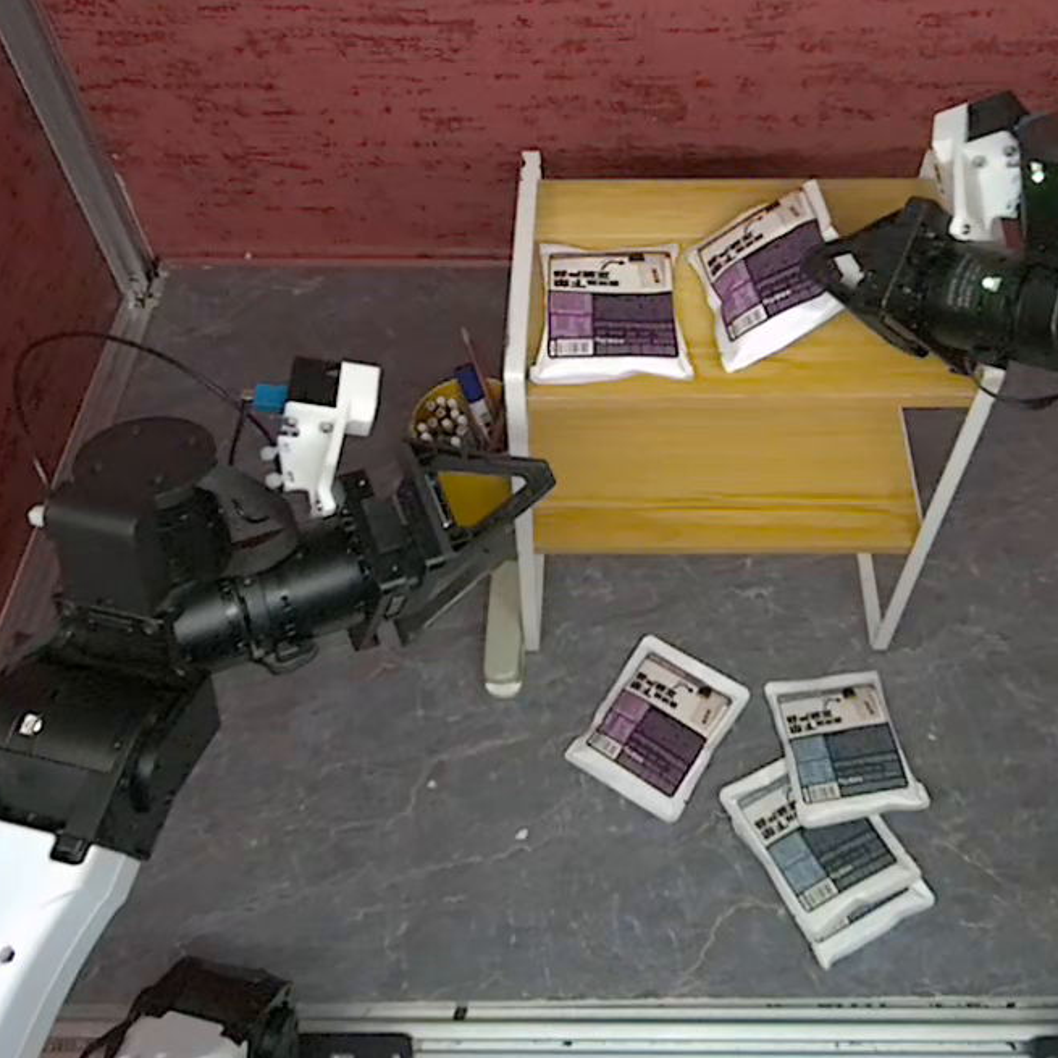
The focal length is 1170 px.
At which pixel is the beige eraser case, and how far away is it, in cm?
(504, 614), 93.2 cm
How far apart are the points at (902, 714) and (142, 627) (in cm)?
62.2
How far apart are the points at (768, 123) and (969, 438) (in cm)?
49.8
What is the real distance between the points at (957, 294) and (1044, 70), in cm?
58.5
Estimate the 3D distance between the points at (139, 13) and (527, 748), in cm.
72.1
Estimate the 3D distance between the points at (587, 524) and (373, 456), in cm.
31.7
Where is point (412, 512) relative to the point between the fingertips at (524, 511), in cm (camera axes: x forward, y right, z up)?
-9.4, -4.2, 1.0
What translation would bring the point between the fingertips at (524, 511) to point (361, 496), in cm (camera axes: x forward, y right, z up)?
-7.6, -6.9, 1.6
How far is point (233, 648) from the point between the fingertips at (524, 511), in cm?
16.3
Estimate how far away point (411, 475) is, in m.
0.54
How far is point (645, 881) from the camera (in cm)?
84.5
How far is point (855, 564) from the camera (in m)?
1.01
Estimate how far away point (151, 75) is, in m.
1.10
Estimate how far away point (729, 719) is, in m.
0.91
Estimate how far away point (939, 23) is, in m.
1.04
